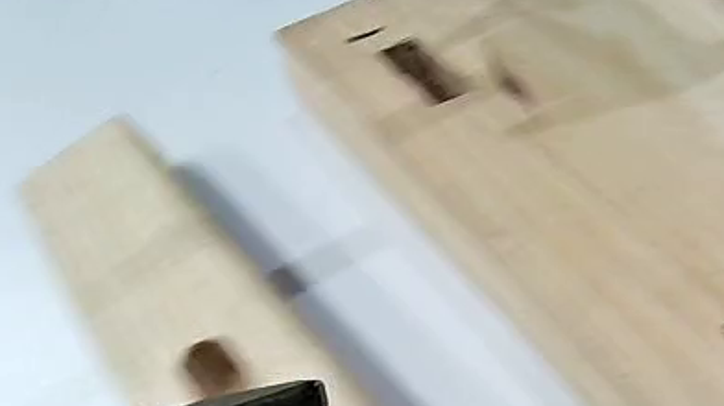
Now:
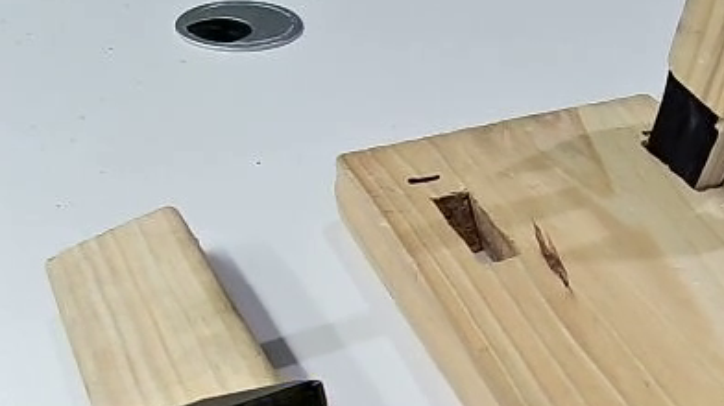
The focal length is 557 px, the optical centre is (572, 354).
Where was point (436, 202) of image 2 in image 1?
[379, 55]
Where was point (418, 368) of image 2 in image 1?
[394, 235]
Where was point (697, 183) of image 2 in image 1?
out of view
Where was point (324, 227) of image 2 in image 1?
[283, 120]
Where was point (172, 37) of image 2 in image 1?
out of view
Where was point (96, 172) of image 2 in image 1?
[60, 115]
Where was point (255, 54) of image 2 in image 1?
out of view
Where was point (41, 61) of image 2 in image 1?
[0, 30]
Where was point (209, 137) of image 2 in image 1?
[161, 60]
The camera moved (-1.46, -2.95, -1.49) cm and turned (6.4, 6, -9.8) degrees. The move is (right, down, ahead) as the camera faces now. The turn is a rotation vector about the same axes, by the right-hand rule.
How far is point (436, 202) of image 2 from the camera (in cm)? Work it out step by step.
In image 1: (379, 55)
Lens distortion: small
Without the rotation = (379, 55) rotated by (-6.4, -6, 9.8) degrees = (373, 89)
Shift in y = 89 − 202 = -113 px
Pixels from centre = 89 − 354 = -265 px
Depth = (focal length × move down − pixels from centre × move ahead) ÷ shift = (557 × (-2.95) − (-265) × (-1.49)) ÷ (-113) = (-1643.15 − 394.85) ÷ (-113) = -2038 ÷ (-113) = 18.0 cm
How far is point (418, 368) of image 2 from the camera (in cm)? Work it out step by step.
In image 1: (394, 235)
Lens distortion: small
Without the rotation = (394, 235) rotated by (-6.4, -6, 9.8) degrees = (350, 261)
Shift in y = 261 − 368 = -107 px
Pixels from centre = 261 − 354 = -93 px
Depth = (focal length × move down − pixels from centre × move ahead) ÷ shift = (557 × (-2.95) − (-93) × (-1.49)) ÷ (-107) = (-1643.15 − 138.57) ÷ (-107) = -1781.72 ÷ (-107) = 16.7 cm
